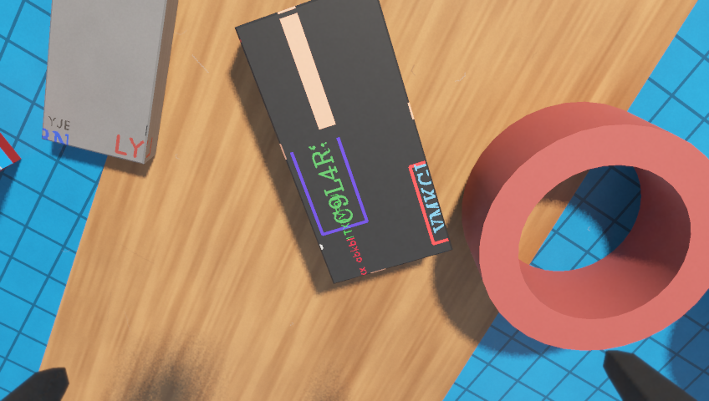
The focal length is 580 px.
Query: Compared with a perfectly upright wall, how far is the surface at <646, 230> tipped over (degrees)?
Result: 0°
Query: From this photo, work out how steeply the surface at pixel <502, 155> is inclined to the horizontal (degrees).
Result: 90°
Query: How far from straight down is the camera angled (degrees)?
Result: 21°
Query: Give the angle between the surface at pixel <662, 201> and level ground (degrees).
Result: 90°
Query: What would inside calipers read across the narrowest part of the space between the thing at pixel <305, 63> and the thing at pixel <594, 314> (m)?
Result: 0.01 m
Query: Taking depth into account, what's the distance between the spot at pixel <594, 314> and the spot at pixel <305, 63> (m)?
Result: 0.18 m
